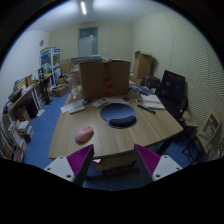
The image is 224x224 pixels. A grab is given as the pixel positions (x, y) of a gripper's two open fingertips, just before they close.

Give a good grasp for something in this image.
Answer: [[74, 135], [88, 141]]

